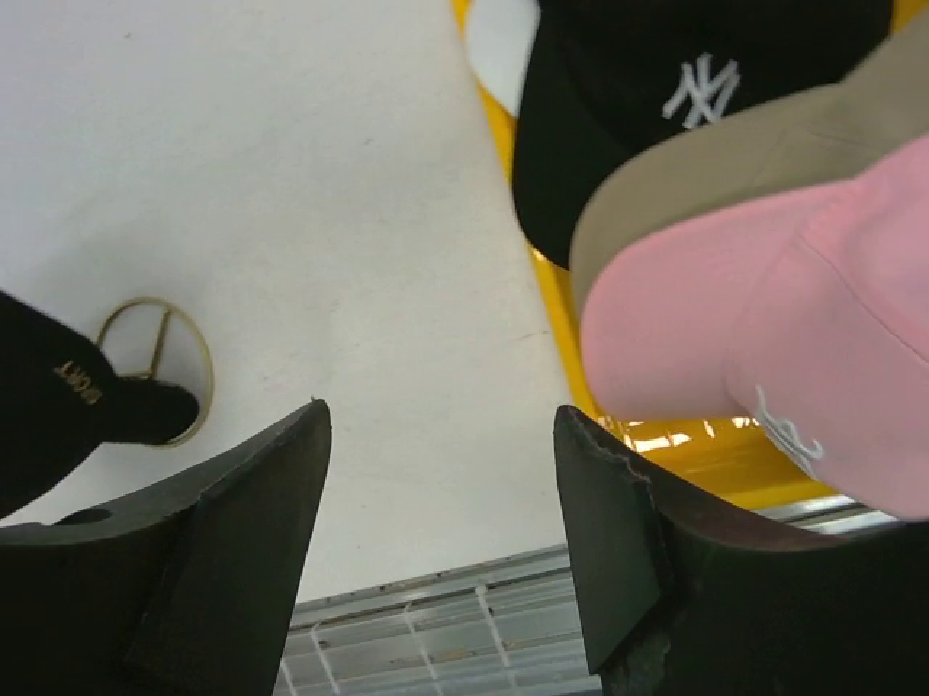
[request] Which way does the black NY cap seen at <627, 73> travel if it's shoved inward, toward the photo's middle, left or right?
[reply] left
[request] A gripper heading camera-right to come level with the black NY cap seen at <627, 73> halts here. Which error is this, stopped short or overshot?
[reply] stopped short
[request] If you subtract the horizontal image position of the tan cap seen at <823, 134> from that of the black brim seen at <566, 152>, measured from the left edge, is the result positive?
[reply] no
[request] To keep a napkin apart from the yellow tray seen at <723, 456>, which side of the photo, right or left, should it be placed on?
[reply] left
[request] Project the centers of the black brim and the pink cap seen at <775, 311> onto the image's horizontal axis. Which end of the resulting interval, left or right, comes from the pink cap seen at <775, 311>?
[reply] right
